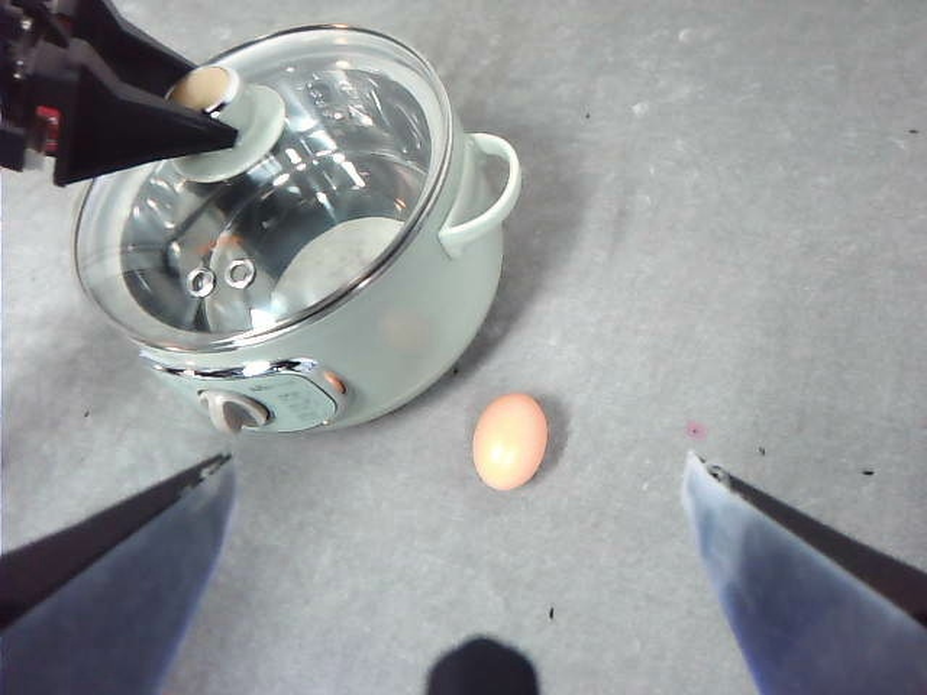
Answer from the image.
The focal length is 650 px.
gripper opening for the egg located at x=510, y=437 = 43 millimeters
the lid located at x=258, y=232 depth (from camera) = 471 millimeters
